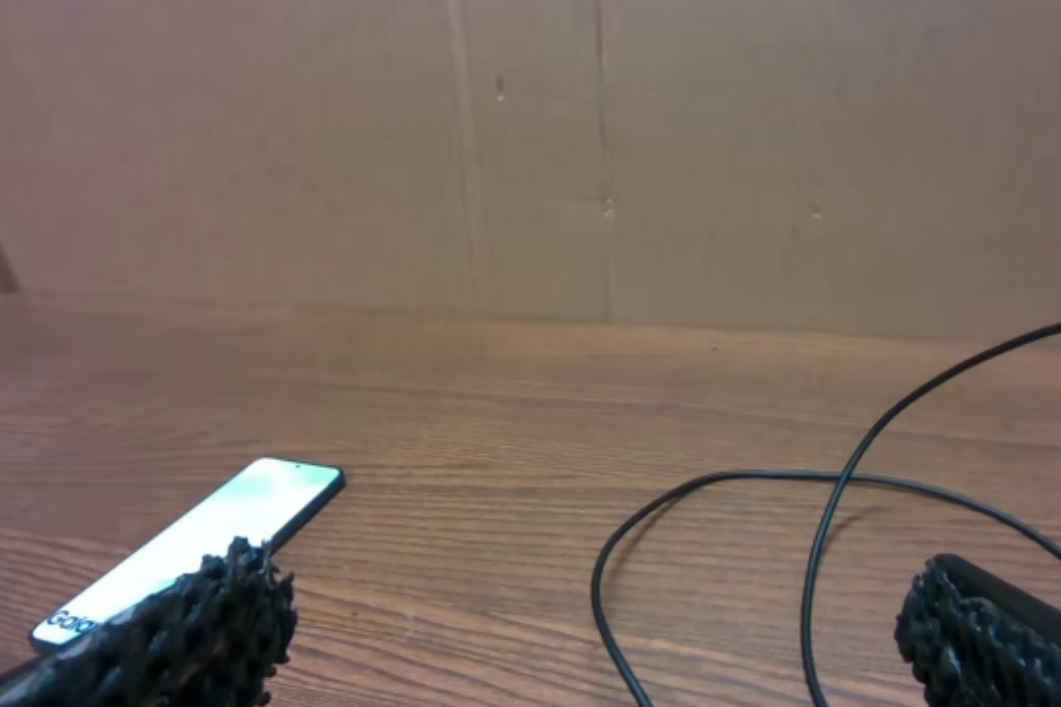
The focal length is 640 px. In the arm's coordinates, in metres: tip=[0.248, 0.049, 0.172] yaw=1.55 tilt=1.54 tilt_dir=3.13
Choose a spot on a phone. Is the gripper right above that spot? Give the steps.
Phone: at (270, 499)
Where the gripper would land: below the picture
Offset right in the picture ~ -0.229 m
Offset up in the picture ~ 0.248 m
Picture right, in the arm's axes = (cos(yaw), sin(yaw)) = (cos(1.55), sin(1.55)) = (0.021, 1.000)
Picture up, in the arm's axes = (-sin(yaw), cos(yaw)) = (-1.000, 0.021)
Move = offset right * picture right + offset up * picture up = -0.229 * (0.021, 1.000) + 0.248 * (-1.000, 0.021) = (-0.253, -0.224) m
New position = tip + move = (0.248, 0.049) + (-0.253, -0.224) = (-0.005, -0.175) m
Length of the move = sqrt((-0.253)**2 + (-0.224)**2) = 0.338 m
Lined up (within 0.02 m)? 0.338 >= 0.02, so no
